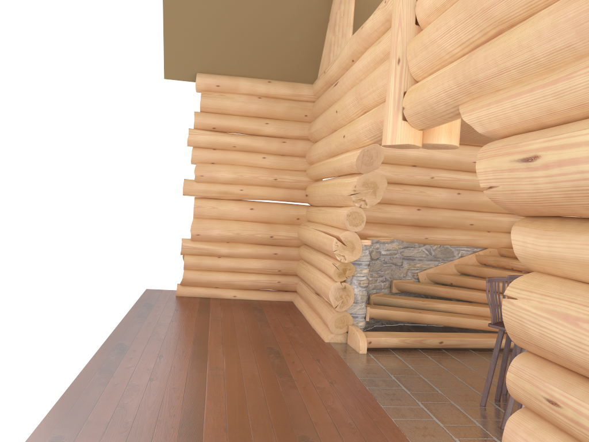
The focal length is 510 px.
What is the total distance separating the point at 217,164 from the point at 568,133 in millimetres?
8077

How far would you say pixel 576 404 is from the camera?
2.39 meters

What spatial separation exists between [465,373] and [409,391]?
118cm

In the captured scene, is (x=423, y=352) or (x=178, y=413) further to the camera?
(x=423, y=352)

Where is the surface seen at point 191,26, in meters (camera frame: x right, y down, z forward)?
(-1.88, -3.56, 9.32)

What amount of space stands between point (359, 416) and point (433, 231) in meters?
4.74

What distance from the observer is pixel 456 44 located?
402 centimetres

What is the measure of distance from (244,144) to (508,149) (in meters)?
7.39

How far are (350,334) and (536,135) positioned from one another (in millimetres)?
4910

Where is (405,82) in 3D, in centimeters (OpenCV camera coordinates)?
(109, -135, 499)

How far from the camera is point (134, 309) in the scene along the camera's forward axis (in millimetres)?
8611

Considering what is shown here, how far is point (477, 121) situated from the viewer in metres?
3.57

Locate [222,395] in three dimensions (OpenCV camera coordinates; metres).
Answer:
(-0.71, 1.73, 5.04)

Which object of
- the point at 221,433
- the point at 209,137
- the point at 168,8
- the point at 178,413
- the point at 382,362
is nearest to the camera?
the point at 221,433

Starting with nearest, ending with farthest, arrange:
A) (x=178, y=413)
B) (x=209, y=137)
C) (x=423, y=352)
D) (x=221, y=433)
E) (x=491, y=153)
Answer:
(x=491, y=153) < (x=221, y=433) < (x=178, y=413) < (x=423, y=352) < (x=209, y=137)

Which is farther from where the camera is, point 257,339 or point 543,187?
point 257,339

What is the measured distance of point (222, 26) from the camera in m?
9.36

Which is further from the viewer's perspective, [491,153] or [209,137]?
[209,137]

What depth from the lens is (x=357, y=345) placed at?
6.97 metres

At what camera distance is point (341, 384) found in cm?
563

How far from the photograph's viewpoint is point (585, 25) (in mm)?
2514

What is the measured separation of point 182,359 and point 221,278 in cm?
407

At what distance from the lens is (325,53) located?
9.72 metres
